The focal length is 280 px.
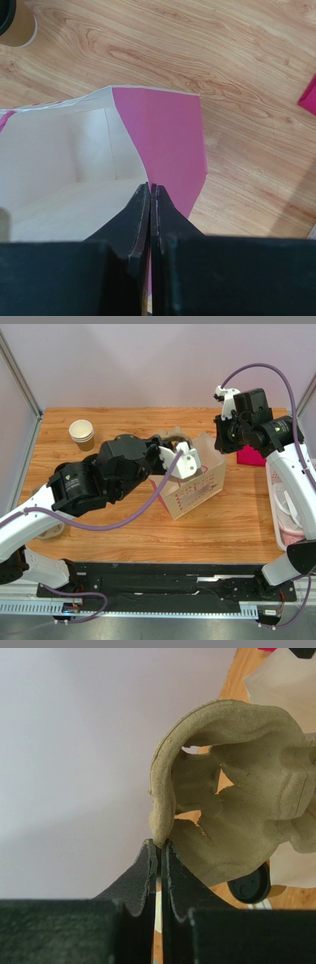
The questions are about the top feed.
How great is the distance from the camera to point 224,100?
1.388ft

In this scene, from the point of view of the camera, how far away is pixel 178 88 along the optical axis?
0.426 m

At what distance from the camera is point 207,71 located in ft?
1.380

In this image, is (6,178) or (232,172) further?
(232,172)

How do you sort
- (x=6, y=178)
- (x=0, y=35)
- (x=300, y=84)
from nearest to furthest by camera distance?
(x=6, y=178) → (x=0, y=35) → (x=300, y=84)

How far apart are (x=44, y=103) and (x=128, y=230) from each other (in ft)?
1.331

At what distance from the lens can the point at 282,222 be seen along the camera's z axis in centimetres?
43.5

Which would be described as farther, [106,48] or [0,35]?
[106,48]

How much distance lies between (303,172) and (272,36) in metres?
0.205

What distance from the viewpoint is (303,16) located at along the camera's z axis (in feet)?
1.324

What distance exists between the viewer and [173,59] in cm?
42.2

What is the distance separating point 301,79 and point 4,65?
45.4 centimetres

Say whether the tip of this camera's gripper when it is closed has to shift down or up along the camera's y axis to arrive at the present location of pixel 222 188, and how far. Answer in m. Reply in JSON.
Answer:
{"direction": "down", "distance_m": 0.031}

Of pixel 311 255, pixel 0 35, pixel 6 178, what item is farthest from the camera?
pixel 0 35

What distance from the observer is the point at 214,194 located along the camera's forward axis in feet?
1.438

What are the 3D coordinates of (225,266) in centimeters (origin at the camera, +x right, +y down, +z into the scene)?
(0.8, 1.2, 3.2)

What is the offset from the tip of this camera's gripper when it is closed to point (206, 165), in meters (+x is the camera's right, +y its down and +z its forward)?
(0.077, -0.006, 0.281)

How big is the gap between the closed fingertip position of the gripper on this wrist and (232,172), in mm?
307

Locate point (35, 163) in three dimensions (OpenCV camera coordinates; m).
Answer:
(-0.156, 0.007, 0.355)

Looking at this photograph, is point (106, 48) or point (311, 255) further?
point (106, 48)

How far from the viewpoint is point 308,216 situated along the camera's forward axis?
43.1cm

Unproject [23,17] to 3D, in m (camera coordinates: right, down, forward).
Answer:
(-0.183, -0.190, 0.375)

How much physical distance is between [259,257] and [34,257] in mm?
26

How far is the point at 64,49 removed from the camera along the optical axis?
43.2 centimetres

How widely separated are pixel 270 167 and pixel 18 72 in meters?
0.418

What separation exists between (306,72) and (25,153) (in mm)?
402

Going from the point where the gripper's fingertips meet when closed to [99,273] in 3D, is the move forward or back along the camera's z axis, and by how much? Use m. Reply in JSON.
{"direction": "back", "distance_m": 0.117}
